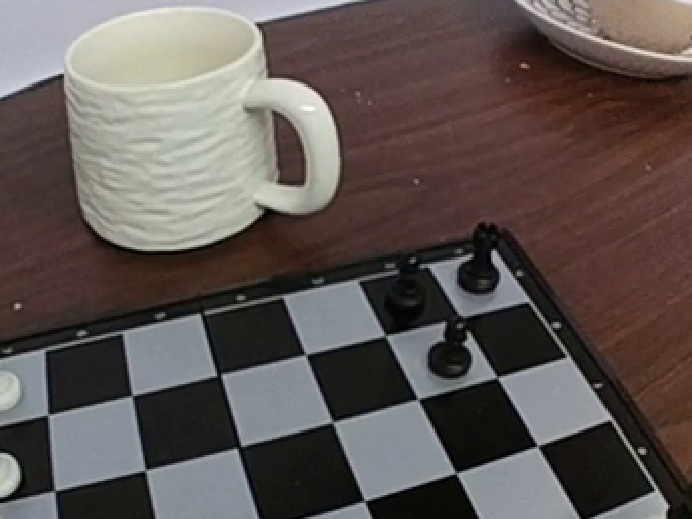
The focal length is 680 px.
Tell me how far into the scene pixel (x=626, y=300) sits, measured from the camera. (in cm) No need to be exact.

30 cm from the camera.

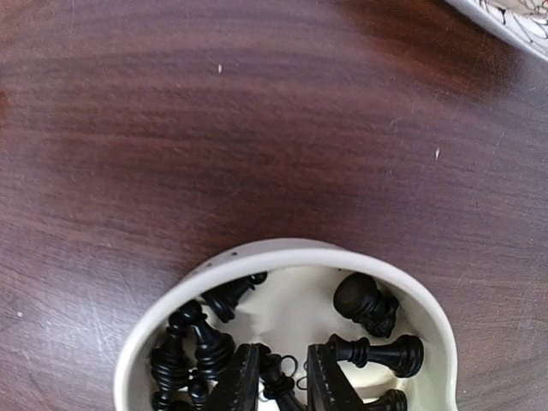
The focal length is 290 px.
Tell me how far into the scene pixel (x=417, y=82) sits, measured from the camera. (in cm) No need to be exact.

12 cm from the camera.

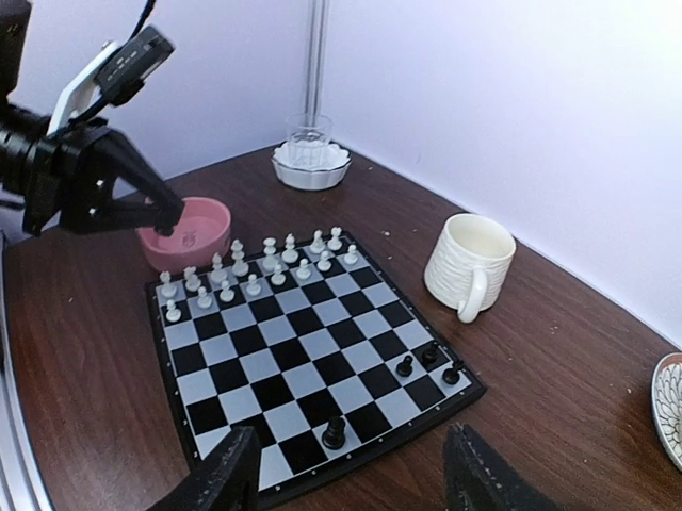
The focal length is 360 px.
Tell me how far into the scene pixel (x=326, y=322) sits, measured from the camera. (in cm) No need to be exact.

37 cm from the camera.

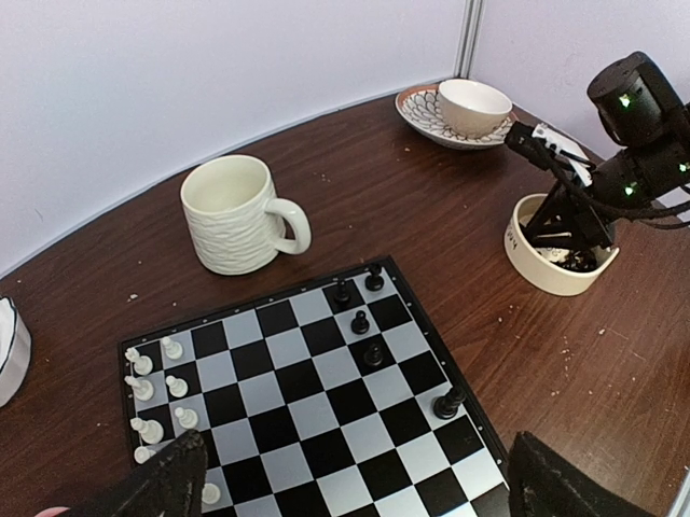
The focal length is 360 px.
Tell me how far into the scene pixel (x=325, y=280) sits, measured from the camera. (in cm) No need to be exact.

34 cm from the camera.

